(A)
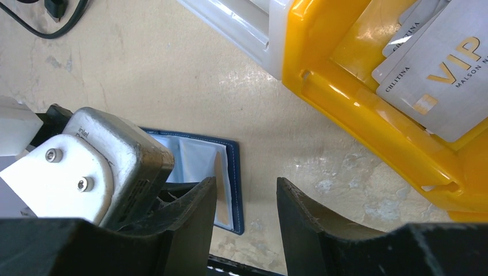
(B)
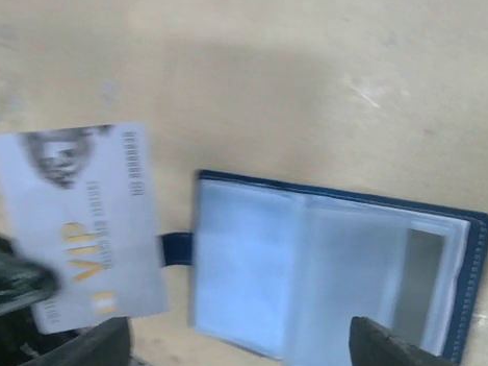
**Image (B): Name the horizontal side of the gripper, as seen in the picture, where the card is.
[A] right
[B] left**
B

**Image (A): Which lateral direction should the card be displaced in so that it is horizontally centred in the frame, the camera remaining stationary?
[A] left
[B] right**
A

